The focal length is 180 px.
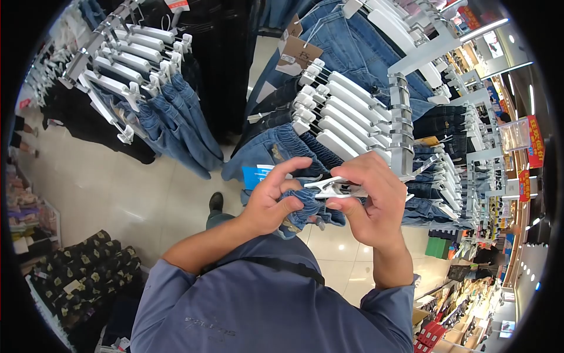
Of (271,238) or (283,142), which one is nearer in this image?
(283,142)

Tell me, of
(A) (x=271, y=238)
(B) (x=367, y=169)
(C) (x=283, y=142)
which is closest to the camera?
(B) (x=367, y=169)

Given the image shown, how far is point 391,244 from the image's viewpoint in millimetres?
175

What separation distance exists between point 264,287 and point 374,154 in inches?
9.90

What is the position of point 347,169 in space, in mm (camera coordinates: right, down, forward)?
(69, -11, 173)

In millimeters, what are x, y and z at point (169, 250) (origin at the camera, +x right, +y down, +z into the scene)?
(-223, 142, 296)

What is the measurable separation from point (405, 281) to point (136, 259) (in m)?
1.347

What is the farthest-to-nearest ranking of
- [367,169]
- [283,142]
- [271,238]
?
[271,238] > [283,142] > [367,169]

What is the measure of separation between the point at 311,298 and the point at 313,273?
0.108 meters

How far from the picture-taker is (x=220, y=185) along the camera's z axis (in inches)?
50.30

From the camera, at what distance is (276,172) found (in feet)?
0.787

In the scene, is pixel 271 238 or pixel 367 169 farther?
pixel 271 238

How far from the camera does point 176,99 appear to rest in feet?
0.969

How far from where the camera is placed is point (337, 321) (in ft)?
0.659

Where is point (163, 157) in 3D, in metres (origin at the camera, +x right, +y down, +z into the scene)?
(-0.835, -0.168, 1.104)

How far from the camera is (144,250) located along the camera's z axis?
1146 mm

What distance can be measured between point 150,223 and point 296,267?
1339 mm

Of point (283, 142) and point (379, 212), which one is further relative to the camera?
point (283, 142)

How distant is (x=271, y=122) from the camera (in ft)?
1.147

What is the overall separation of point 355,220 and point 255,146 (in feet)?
1.004

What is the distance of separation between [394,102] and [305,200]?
22.9cm

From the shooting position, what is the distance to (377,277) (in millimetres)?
287

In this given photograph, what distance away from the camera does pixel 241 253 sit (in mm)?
352
